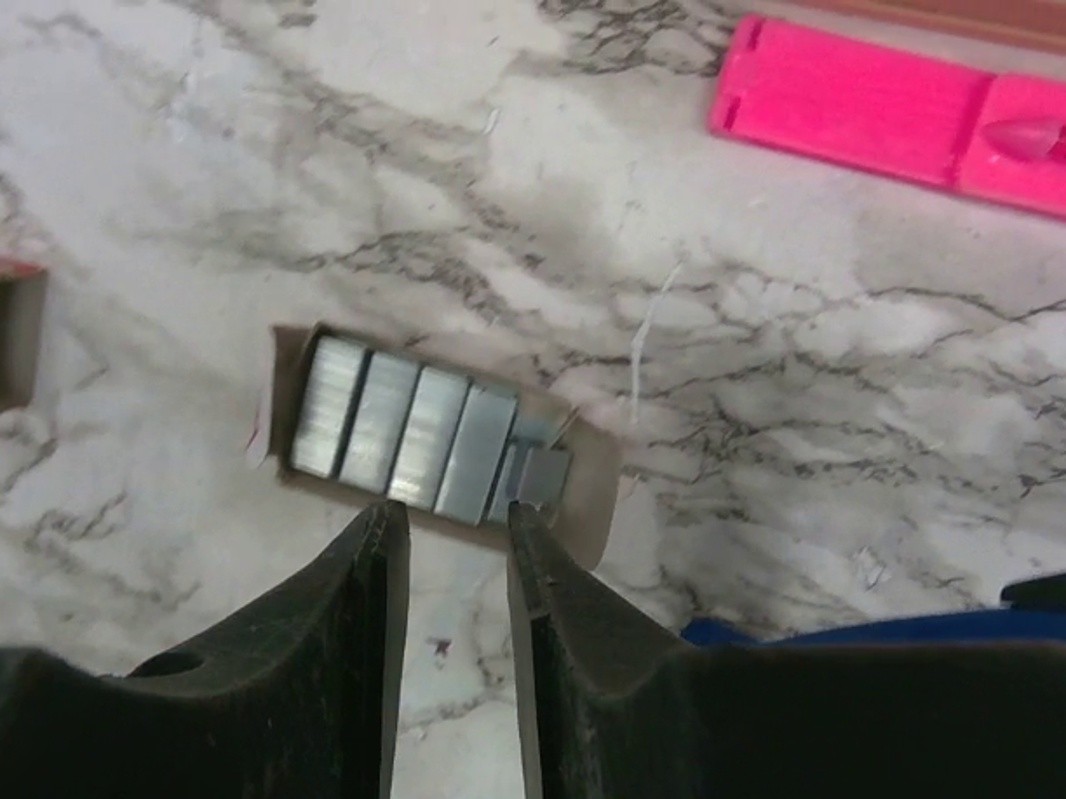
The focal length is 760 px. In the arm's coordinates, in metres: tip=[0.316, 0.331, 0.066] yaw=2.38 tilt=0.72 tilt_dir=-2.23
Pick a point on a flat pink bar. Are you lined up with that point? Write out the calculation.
Flat pink bar: pixel (958, 122)
Spot straight below the gripper: (477, 471)
Gap right in the image ≈ 0.108 m
Gap up in the image ≈ 0.079 m
Image right, in the arm's axes = (cos(yaw), sin(yaw)) = (cos(2.38), sin(2.38)) = (-0.724, 0.690)
Image up, in the arm's axes = (-sin(yaw), cos(yaw)) = (-0.690, -0.724)
Move = gap right × image right + gap up × image up = 0.108 × (-0.724, 0.690) + 0.079 × (-0.690, -0.724) = (-0.133, 0.017) m
New position = tip + move = (0.316, 0.331) + (-0.133, 0.017) = (0.183, 0.348) m
Length of the move = √((-0.133)² + 0.017²) = 0.134 m
Lined up (within 0.02 m)? 0.134 ≥ 0.02, so no
